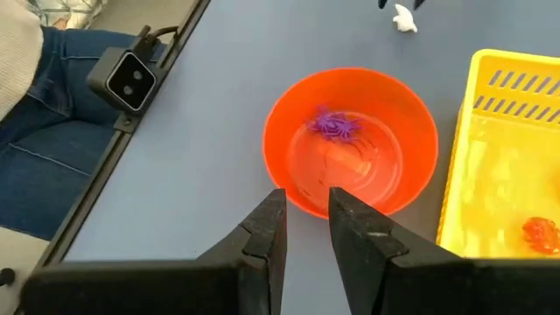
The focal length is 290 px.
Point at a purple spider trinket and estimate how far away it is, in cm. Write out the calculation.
Location: (331, 123)
Edges: (316, 116), (352, 134)
Size in pixels = sqrt((352 - 316)^2 + (134 - 116)^2) = 40 px
Actual size ≈ 3.4 cm
Distance from the camera = focal length * actual size / size in pixels = 290 * 3.4 / 40 = 24.6 cm
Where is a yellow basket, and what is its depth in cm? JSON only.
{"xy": [502, 191], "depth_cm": 20.3}
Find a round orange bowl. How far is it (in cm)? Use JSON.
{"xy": [380, 165], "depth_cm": 22.6}
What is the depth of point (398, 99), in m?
0.21
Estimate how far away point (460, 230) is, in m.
0.20
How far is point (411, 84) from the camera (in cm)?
25.4
